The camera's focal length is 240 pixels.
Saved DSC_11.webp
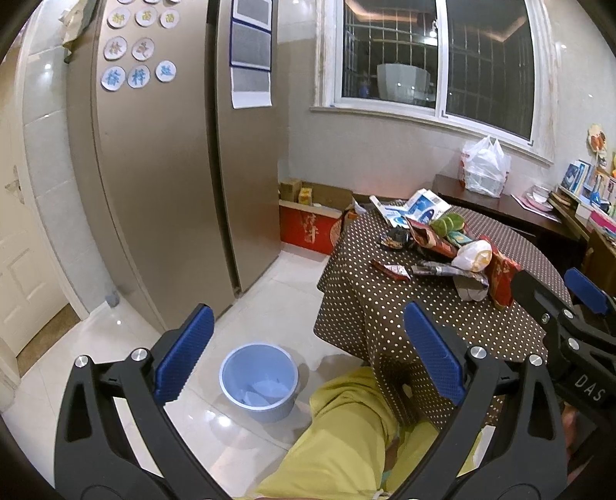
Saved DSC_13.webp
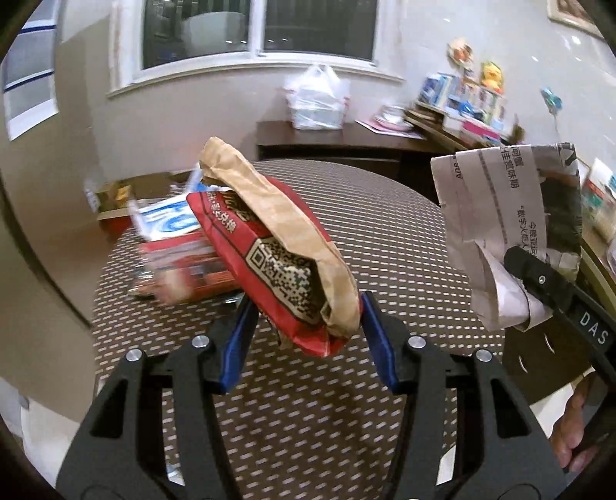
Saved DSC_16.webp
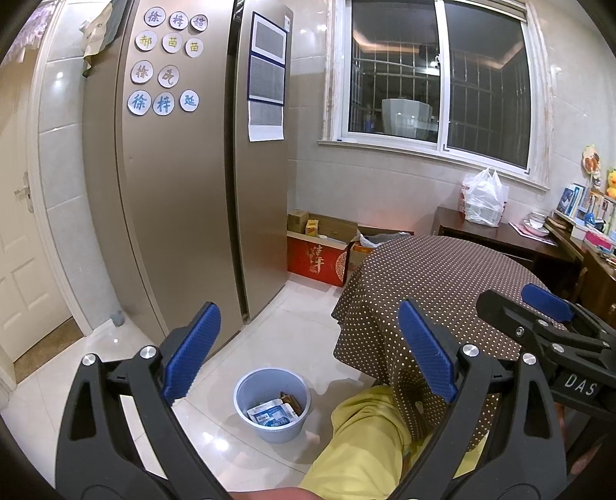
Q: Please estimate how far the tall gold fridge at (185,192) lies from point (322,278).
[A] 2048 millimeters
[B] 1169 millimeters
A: B
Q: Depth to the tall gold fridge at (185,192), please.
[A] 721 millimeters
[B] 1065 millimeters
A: A
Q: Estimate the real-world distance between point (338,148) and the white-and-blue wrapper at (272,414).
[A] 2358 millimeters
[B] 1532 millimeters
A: B
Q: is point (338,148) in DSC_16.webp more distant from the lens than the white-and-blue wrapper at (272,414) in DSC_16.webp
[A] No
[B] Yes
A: B
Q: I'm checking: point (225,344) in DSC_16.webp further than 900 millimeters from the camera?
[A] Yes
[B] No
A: A
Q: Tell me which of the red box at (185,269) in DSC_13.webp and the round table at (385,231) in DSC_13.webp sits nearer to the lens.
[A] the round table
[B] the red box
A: B
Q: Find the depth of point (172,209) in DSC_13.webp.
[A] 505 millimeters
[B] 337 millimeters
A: B
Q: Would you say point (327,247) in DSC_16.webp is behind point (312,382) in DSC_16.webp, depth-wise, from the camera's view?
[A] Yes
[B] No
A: A
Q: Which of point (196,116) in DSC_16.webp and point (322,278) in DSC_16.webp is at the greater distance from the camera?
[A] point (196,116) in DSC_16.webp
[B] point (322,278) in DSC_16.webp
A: B
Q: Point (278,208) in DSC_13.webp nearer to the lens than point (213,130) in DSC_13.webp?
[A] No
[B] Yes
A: B
